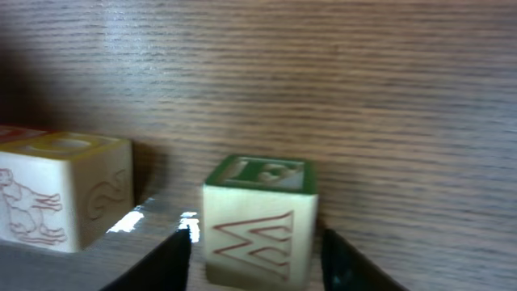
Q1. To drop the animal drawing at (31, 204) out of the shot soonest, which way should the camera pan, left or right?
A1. right

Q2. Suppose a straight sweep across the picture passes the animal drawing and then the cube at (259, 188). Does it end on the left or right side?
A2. right

